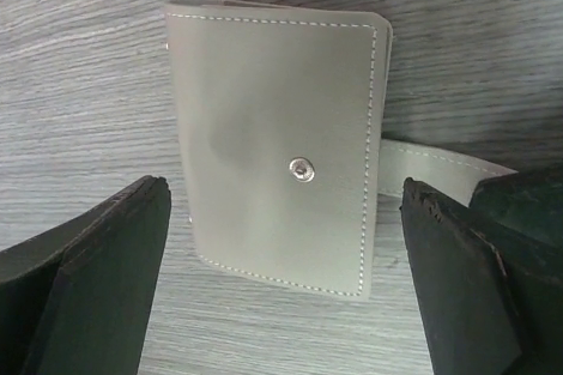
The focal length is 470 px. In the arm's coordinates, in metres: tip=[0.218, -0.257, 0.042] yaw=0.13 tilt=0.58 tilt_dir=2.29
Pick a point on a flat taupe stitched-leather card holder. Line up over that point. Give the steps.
Flat taupe stitched-leather card holder: at (271, 157)
Spot straight below the gripper: (298, 173)
Error right in the picture ≈ -0.010 m
Error up in the picture ≈ 0.004 m
Picture right, in the arm's axes = (cos(yaw), sin(yaw)) = (cos(0.13), sin(0.13)) = (0.992, 0.130)
Picture up, in the arm's axes = (-sin(yaw), cos(yaw)) = (-0.130, 0.992)
Move = error right × picture right + error up × picture up = -0.010 × (0.992, 0.130) + 0.004 × (-0.130, 0.992) = (-0.010, 0.003) m
New position = tip + move = (0.218, -0.257) + (-0.010, 0.003) = (0.208, -0.254) m
Length of the move = √((-0.010)² + 0.003²) = 0.010 m
Lined up to begin with (within 0.02 m)? 0.010 < 0.02, so yes
